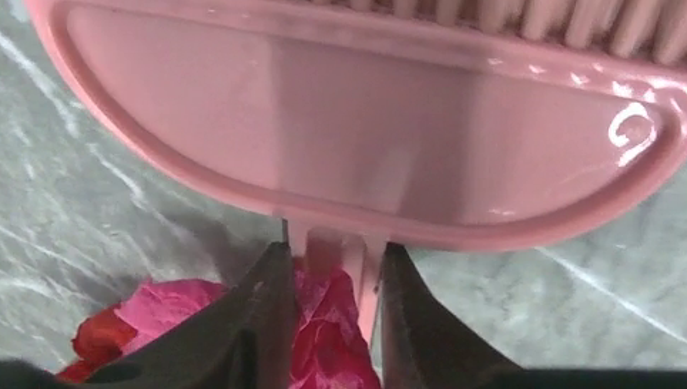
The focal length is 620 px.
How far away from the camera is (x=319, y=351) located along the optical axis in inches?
5.36

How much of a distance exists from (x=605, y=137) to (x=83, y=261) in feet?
0.49

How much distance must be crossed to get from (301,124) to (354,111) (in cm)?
1.1

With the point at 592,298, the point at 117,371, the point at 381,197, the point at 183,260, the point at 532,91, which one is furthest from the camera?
the point at 183,260

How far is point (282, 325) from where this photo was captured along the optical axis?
94 mm

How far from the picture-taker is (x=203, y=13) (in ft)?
0.35

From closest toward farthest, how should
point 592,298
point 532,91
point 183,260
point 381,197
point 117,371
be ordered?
1. point 117,371
2. point 532,91
3. point 381,197
4. point 592,298
5. point 183,260

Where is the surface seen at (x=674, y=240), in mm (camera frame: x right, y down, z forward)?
(69, 10, 127)

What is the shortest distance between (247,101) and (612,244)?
83 millimetres

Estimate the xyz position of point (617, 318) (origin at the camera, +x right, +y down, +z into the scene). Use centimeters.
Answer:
(6.6, 3.0, 14.8)

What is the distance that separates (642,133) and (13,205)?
0.16 meters

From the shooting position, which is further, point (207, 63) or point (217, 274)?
point (217, 274)

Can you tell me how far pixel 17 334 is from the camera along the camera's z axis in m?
0.23

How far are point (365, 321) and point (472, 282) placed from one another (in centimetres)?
2.8

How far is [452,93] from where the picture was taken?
105 millimetres

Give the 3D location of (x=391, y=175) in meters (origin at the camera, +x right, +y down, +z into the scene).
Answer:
(0.009, -0.004, 0.120)

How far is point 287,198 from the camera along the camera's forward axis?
0.13 m

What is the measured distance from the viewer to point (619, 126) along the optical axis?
102 mm

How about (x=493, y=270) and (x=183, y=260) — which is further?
(x=183, y=260)

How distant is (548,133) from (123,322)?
130 millimetres

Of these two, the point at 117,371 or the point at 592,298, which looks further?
the point at 592,298

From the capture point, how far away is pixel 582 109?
10.2 centimetres

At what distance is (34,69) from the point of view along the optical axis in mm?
136
